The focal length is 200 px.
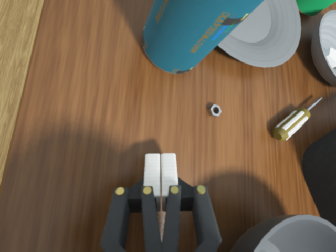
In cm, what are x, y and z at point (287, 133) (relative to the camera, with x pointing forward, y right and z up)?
(18.2, 11.0, -0.8)

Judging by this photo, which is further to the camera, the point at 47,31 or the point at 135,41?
the point at 135,41

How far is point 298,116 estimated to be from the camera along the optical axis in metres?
0.192

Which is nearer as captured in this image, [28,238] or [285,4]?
[28,238]

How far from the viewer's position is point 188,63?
0.146 metres

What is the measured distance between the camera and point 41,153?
12.3cm

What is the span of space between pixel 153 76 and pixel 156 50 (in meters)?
0.023

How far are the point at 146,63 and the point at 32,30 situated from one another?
0.973m

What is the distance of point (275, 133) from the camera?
0.187 m

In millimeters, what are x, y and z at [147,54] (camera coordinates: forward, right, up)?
(155, -16, 56)

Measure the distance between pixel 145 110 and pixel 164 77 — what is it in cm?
3.4

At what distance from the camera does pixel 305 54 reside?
0.779ft

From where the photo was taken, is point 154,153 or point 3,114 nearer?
point 154,153

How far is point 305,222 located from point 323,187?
0.063 m

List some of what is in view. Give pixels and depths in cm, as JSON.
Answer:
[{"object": "screwdriver", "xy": [292, 122], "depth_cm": 18.7}, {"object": "nut", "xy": [216, 110], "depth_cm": 17.3}, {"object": "plug", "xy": [331, 56], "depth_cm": 23.0}, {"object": "plate", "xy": [266, 34], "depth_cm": 21.2}]

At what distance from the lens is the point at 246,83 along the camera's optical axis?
7.67 inches

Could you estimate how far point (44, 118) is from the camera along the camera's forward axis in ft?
0.416

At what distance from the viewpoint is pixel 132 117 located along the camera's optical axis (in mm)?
147
